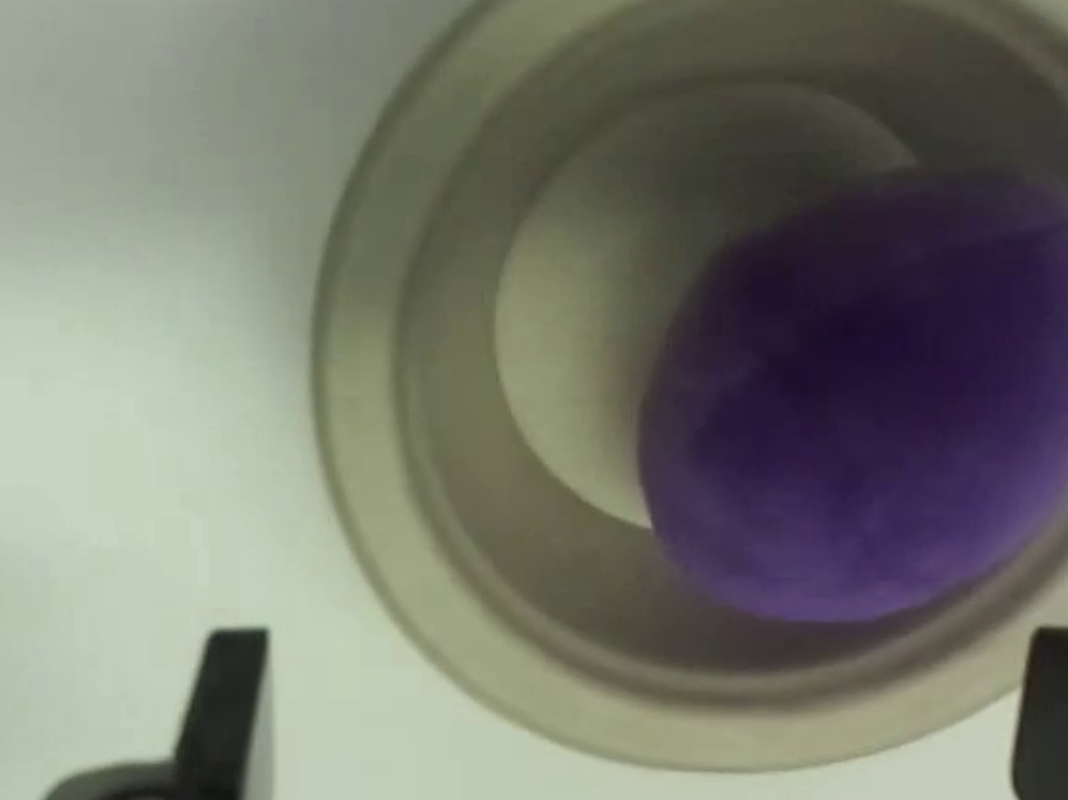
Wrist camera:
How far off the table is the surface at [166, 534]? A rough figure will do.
About 0 millimetres

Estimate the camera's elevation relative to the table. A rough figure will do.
About 258 millimetres

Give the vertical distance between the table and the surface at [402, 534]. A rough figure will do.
About 39 millimetres

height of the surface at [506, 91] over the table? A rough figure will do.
About 38 millimetres

